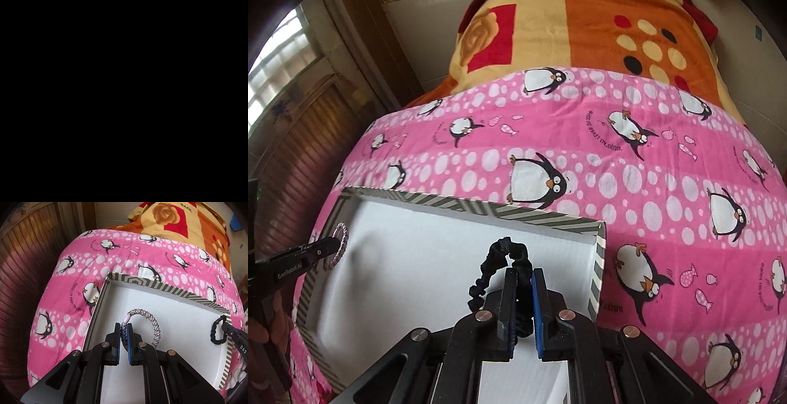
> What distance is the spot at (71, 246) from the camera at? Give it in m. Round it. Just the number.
0.20
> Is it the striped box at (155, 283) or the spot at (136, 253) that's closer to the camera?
striped box at (155, 283)
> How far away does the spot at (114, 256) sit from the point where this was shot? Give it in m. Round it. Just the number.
0.19
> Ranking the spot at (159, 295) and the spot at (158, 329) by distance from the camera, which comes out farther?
spot at (159, 295)
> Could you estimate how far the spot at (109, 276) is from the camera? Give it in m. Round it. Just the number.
0.15
